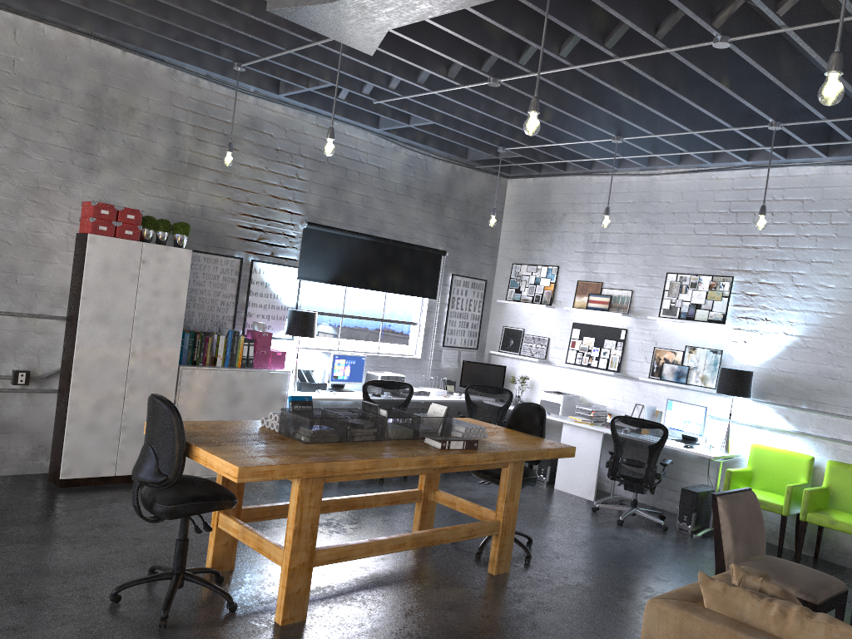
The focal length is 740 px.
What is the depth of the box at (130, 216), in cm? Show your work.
Opposite edges: (117, 214), (142, 218)
True size ≈ 21.1 cm
Size in pixels = √((142 − 117)² + (218 − 214)²) = 25 px
Distance = focal length × true size ÷ size in pixels = 740 × 21.1 ÷ 25 = 624.6 cm
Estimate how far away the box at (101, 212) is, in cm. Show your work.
Opposite edges: (81, 209), (116, 212)
True size ≈ 29.1 cm
Size in pixels = √((116 − 81)² + (212 − 209)²) = 35 px
Distance = focal length × true size ÷ size in pixels = 740 × 29.1 ÷ 35 = 615.3 cm
